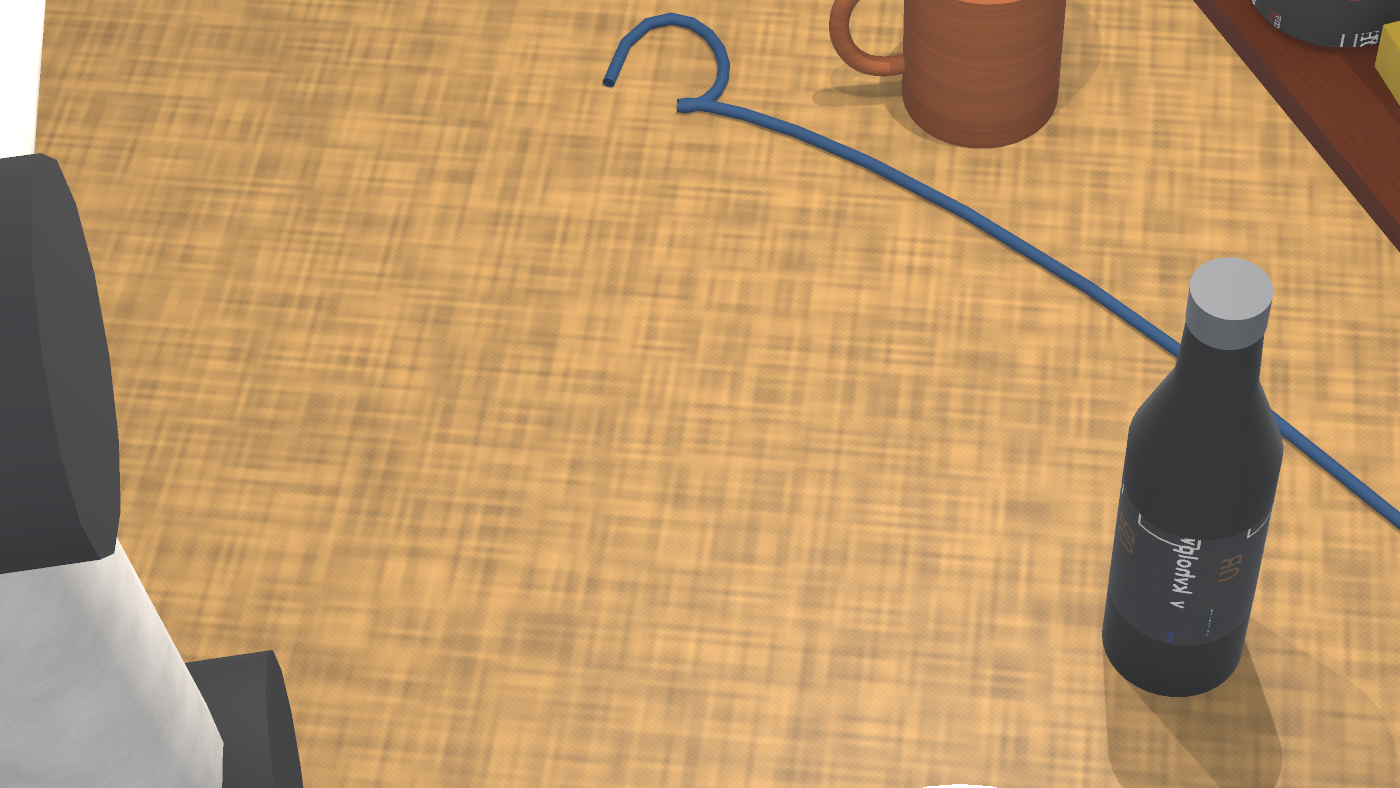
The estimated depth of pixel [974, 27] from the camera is 130.2 cm.
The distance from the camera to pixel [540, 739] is 116.8 cm.
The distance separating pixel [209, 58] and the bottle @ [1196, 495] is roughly 61.4 cm.
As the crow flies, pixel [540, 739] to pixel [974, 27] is 39.7 cm.
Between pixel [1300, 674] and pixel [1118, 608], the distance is 9.0 cm.
